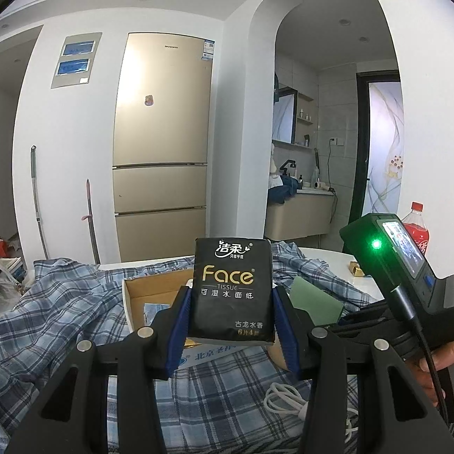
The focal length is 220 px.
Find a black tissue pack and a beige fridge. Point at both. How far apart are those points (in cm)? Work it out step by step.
Black tissue pack: at (231, 311), depth ≈ 10.8 cm
Beige fridge: at (161, 126), depth ≈ 97.0 cm
Gap in the image plane ≈ 70.7 cm
Depth gap = 97.0 - 10.8 = 86.2 cm
Total distance = √(gap in the image plane² + depth gap²) = √(70.7² + 86.2²) = 111.5 cm
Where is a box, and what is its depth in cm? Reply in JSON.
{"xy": [159, 289], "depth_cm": 36.7}
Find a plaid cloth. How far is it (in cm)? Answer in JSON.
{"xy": [211, 409], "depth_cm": 17.1}
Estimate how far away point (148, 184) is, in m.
1.04
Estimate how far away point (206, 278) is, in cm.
11.7
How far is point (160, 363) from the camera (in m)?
0.06
